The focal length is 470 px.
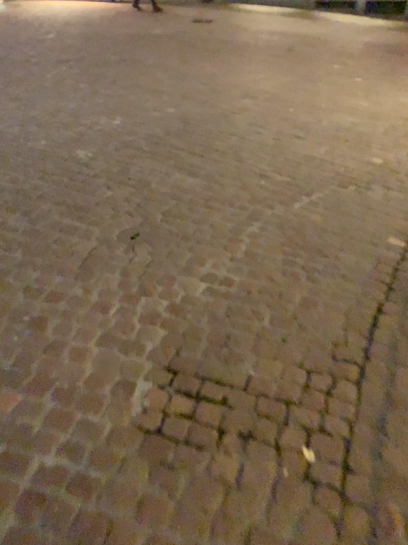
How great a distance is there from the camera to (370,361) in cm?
179

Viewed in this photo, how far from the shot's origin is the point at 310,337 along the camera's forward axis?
6.21ft

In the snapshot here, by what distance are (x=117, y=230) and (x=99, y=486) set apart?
1.54 metres

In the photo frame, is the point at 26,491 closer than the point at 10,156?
Yes

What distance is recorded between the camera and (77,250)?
240 centimetres

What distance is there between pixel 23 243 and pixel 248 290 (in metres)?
1.22

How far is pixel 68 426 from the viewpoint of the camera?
149 centimetres

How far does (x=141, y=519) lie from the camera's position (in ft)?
4.07

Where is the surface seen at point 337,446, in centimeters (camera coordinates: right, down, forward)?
(42, 54, 146)

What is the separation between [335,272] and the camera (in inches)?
90.4

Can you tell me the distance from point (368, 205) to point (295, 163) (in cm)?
80

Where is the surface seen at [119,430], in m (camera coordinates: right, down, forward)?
(-0.27, 0.50, 1.48)

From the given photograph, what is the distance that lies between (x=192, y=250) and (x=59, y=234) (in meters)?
0.74

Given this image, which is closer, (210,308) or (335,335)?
(335,335)

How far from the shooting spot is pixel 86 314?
1.96m

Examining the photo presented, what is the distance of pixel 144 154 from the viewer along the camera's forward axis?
3.61 meters

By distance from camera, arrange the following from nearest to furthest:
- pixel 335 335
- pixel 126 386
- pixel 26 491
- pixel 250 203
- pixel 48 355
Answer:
pixel 26 491, pixel 126 386, pixel 48 355, pixel 335 335, pixel 250 203

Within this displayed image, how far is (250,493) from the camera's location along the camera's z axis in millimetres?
1316

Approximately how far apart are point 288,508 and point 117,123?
12.3 feet

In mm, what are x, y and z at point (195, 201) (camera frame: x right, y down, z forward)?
(-55, -448, 2938)

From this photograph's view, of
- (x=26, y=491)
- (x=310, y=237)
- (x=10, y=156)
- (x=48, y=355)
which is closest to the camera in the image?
(x=26, y=491)

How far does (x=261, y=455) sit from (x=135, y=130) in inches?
132

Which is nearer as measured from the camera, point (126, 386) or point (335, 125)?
point (126, 386)
